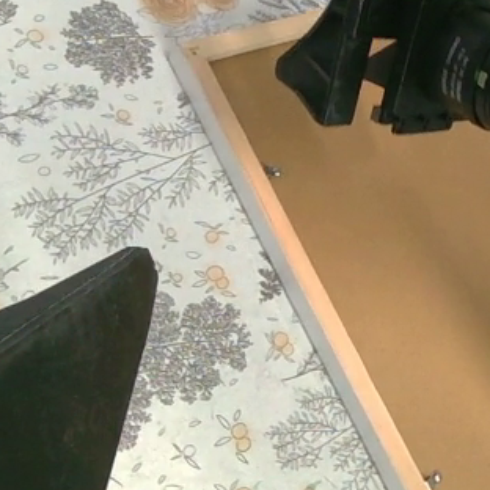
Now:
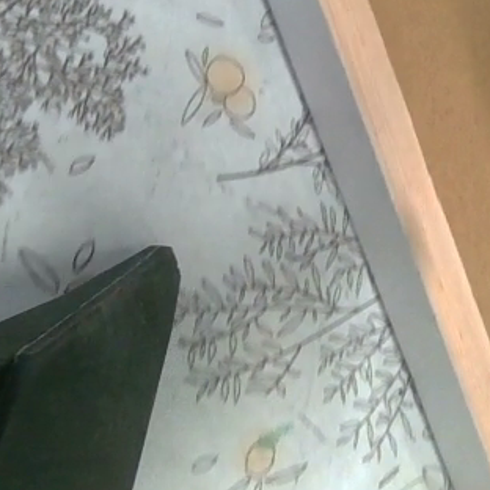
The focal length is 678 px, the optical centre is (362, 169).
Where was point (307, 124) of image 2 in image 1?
[315, 353]
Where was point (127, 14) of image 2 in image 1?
[244, 324]
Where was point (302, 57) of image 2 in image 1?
[309, 326]
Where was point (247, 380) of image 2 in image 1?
[300, 461]
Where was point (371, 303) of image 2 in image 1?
[351, 427]
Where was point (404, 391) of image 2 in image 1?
[371, 467]
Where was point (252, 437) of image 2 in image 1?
[304, 485]
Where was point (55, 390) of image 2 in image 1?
on the gripper
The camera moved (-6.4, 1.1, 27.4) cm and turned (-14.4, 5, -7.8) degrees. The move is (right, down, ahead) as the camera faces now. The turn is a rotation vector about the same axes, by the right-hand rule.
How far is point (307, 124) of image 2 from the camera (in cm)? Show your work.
Match in image 1: (315, 353)
Lens distortion: small
Corrected for the turn = (315, 353) rotated by (14.4, -5, 7.8) degrees = (245, 168)
Parallax in x = 245 - 307 = -62 px
Pixels from centre = 245 - 362 = -117 px
Depth = (focal length * move right - pixels from centre * move ahead) / parallax = (678 * (-6.4) - (-117) * 27.4) / (-62) = (-4339.2 - (-3205.8)) / (-62) = -1133.4 / (-62) = 18.3 cm
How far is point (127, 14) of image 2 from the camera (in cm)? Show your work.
Match in image 1: (244, 324)
Lens distortion: small
Corrected for the turn = (244, 324) rotated by (14.4, -5, 7.8) degrees = (177, 131)
Parallax in y = 131 - 14 = 117 px
Pixels from centre = 131 - 169 = -38 px
Depth = (focal length * move down - pixels from centre * move ahead) / parallax = (678 * 1.1 - (-38) * 27.4) / 117 = (745.8 - (-1041.2)) / 117 = 1787 / 117 = 15.3 cm
